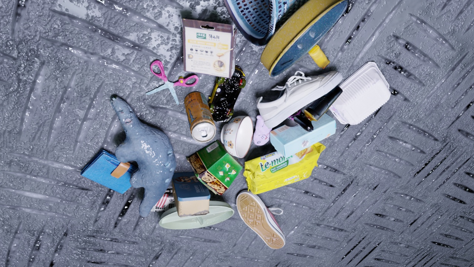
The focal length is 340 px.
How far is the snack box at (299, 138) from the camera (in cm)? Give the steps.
Edges: (273, 146), (332, 118)
True size ≈ 18.4 cm
Size in pixels = √((332 - 273)² + (146 - 118)²) = 65 px
Depth = focal length × true size / size in pixels = 340 × 18.4 / 65 = 96.2 cm
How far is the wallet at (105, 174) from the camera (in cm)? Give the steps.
Edges: (86, 164), (131, 186)
True size ≈ 13.6 cm
Size in pixels = √((131 - 86)² + (186 - 164)²) = 50 px
Depth = focal length × true size / size in pixels = 340 × 13.6 / 50 = 92.5 cm
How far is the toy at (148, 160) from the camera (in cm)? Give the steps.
Edges: (112, 94), (157, 201)
True size ≈ 30.0 cm
Size in pixels = √((157 - 112)² + (201 - 94)²) = 116 px
Depth = focal length × true size / size in pixels = 340 × 30.0 / 116 = 87.9 cm
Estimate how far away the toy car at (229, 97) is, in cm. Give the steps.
Edges: (238, 65), (214, 121)
True size ≈ 15.1 cm
Size in pixels = √((238 - 214)² + (121 - 65)²) = 61 px
Depth = focal length × true size / size in pixels = 340 × 15.1 / 61 = 84.2 cm
